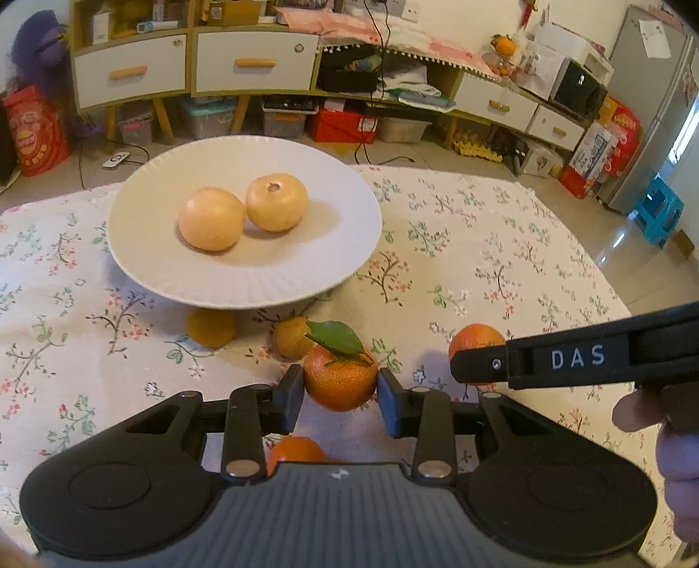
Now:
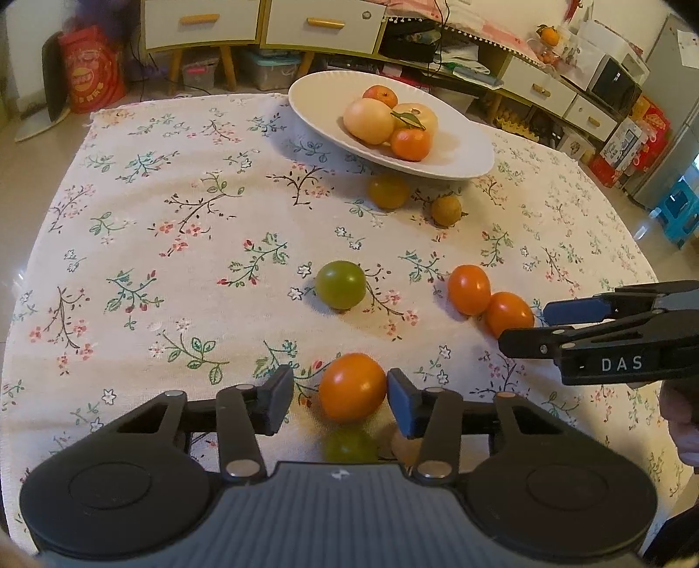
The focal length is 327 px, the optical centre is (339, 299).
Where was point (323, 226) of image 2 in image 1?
[134, 382]
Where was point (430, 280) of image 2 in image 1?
hidden
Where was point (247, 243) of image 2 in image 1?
[63, 408]
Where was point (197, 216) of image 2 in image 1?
[29, 373]
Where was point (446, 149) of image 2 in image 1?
[321, 230]
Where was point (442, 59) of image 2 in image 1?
[387, 86]
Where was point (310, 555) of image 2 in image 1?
on the gripper
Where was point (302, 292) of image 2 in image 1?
hidden
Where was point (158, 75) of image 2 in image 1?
[96, 133]
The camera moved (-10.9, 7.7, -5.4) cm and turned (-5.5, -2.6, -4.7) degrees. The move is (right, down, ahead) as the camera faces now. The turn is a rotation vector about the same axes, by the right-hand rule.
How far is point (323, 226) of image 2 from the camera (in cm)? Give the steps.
Match in image 1: (134, 382)
Lens distortion: too large to triangulate
Depth ≈ 23.1 cm
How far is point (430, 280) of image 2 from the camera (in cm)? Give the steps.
Match in image 1: hidden, so can't triangulate
Depth ≈ 22.6 cm
